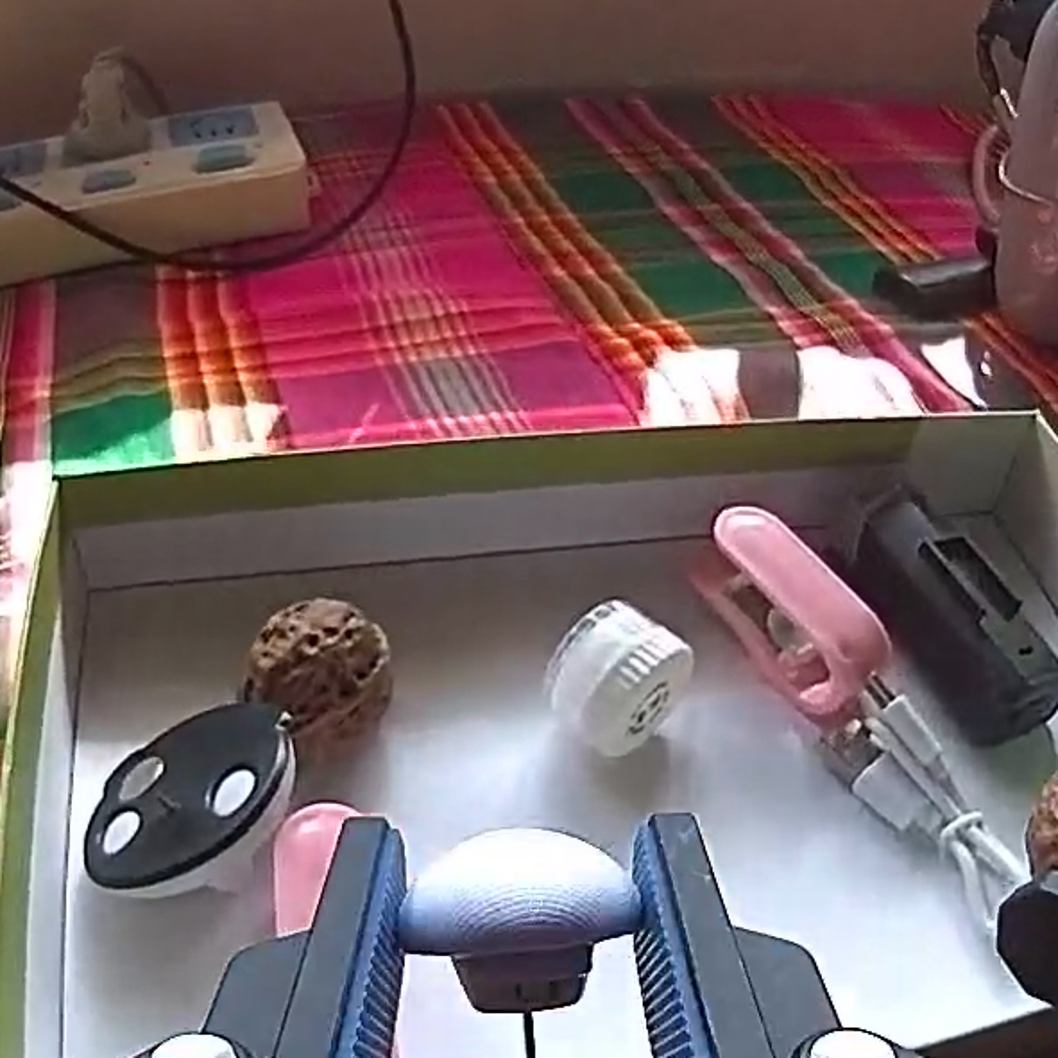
1. From this camera angle, which side of the pink clip should you search to find the white cap seen at (620, 674): left or right?
left
2. Suppose the left side of the image were blacked out. Would the pink clip be hidden?
no
3. Turn the picture a quarter turn clockwise: would the black block seen at (964, 614) be below or above the white cap seen at (620, 674)?
below
